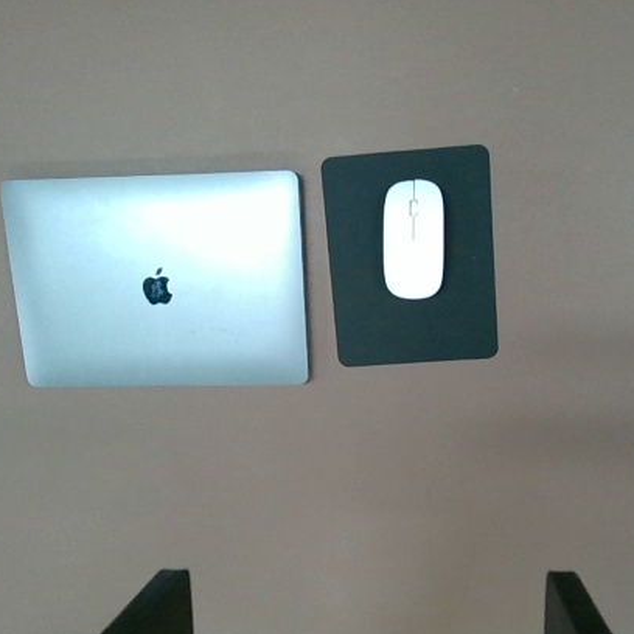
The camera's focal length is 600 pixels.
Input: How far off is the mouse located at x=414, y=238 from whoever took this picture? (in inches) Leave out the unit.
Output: 23.0
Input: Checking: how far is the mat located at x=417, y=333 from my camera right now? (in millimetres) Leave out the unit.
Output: 616
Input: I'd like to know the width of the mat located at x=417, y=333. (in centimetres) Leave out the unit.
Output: 16.3
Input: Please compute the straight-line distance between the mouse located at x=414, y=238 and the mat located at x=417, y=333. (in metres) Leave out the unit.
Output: 0.095
